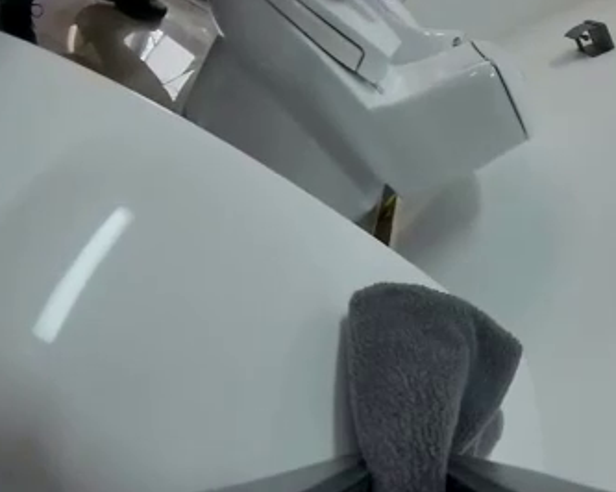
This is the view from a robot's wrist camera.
[request] Give the range difference of pixel (441, 158) relative to pixel (248, 261).
[reply] It's 404 millimeters deeper.
[request] depth from camera for pixel (539, 71)
[reply] It's about 874 millimeters away.
[request] How far does the camera sit from pixel (185, 452)?
[reply] Close to 68 millimeters.
[request] Is pixel (552, 376) nearer the camera than pixel (505, 124) is?
[reply] Yes.
[request] Say the depth of pixel (232, 254).
[reply] About 108 millimeters from the camera.
[request] How far is pixel (539, 71) away from pixel (552, 376)?
[reply] Around 1280 millimeters.
